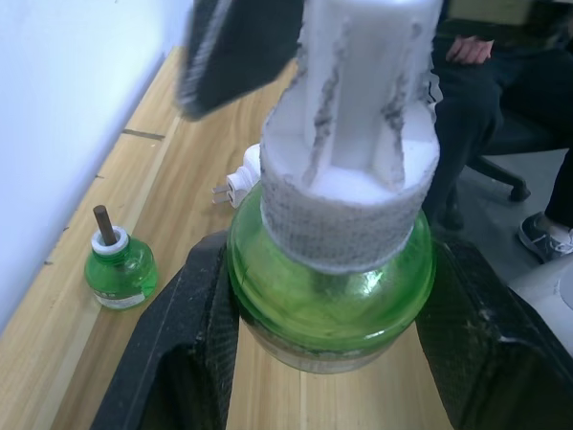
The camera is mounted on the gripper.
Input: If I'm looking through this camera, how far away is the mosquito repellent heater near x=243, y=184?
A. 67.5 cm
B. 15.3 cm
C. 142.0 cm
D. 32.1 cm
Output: D. 32.1 cm
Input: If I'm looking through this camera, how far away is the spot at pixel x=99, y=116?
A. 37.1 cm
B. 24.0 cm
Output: A. 37.1 cm
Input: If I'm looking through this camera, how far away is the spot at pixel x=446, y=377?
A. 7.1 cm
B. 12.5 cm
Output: A. 7.1 cm
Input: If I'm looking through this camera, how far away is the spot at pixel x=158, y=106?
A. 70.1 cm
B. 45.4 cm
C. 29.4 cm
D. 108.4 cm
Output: B. 45.4 cm
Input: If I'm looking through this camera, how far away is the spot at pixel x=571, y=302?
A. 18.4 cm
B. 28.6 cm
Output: B. 28.6 cm
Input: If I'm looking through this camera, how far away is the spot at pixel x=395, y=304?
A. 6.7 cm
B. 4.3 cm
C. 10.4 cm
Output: A. 6.7 cm
